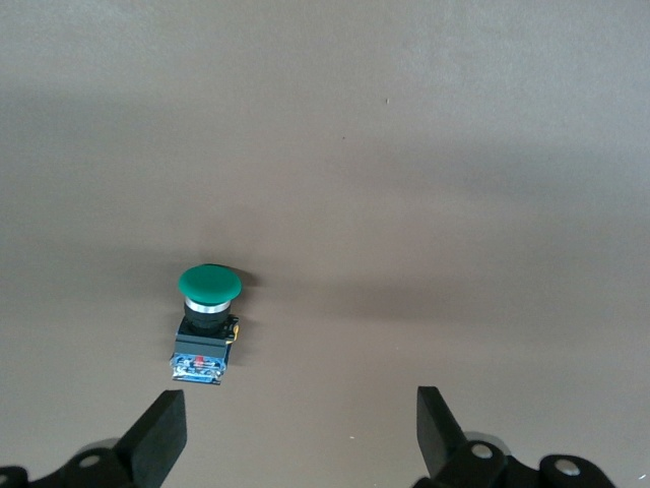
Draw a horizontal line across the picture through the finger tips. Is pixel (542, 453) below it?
Yes.

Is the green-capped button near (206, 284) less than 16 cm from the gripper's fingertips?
Yes.

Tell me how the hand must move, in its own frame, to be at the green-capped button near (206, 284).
Left: 6.6 cm, up: 3.2 cm, forward: 8.6 cm.

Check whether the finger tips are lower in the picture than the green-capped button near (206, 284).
Yes.

